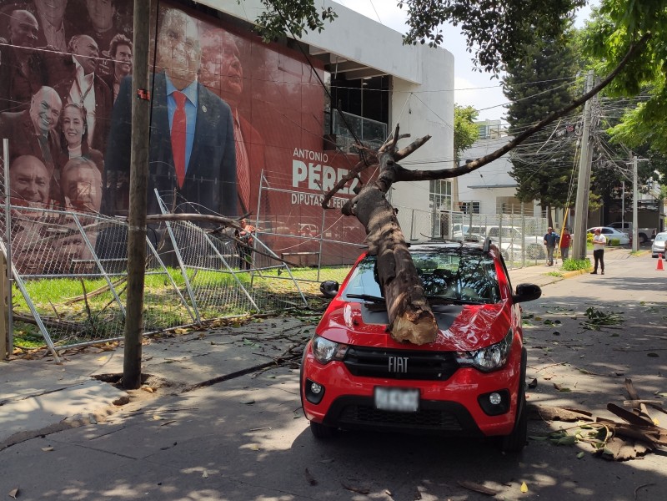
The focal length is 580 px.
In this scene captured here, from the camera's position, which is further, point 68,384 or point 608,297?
point 608,297

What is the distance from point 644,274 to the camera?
74.9 feet

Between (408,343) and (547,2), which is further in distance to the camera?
(547,2)

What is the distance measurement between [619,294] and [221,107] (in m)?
12.9

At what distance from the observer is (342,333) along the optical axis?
4.38m

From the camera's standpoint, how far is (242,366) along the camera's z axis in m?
7.52

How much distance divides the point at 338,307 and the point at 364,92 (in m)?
23.6

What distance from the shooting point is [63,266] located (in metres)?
10.6

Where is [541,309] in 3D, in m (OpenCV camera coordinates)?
(4.76, 1.34, 13.24)

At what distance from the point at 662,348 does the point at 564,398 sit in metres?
3.53

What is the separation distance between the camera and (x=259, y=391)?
21.4ft

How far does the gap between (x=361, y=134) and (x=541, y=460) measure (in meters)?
20.9

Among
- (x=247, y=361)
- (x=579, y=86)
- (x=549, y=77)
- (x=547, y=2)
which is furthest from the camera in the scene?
(x=549, y=77)

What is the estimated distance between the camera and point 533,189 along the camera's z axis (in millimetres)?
42438

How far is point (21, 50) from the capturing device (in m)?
13.1

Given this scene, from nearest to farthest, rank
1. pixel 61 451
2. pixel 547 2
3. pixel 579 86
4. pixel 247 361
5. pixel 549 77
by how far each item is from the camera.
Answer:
pixel 61 451
pixel 247 361
pixel 547 2
pixel 579 86
pixel 549 77

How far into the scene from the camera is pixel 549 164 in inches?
1638

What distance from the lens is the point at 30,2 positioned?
1320cm

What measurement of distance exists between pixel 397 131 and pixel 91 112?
904 cm

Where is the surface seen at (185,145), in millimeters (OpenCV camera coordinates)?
(-4355, -3079, 17031)

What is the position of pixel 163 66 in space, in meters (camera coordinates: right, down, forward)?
(-4.78, -5.18, 16.31)

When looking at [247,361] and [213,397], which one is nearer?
[213,397]

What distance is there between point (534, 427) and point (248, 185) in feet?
50.2
